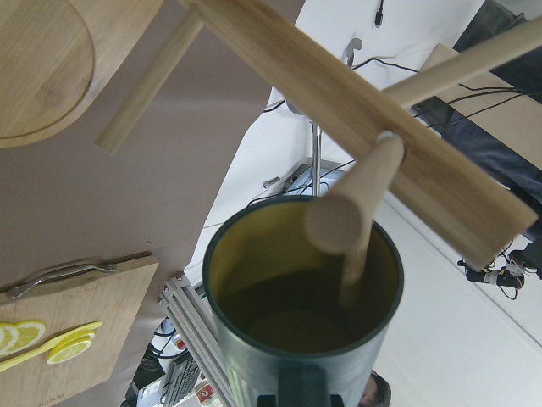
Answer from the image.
The surface at 373,248 lies at roughly 0.155 m from the camera.
The direct distance between the surface at 50,165 and the surface at 385,65 works out to 0.682 m.
Looking at the surface at 161,185 and the surface at 50,165, what sits nearer the lens is the surface at 50,165.
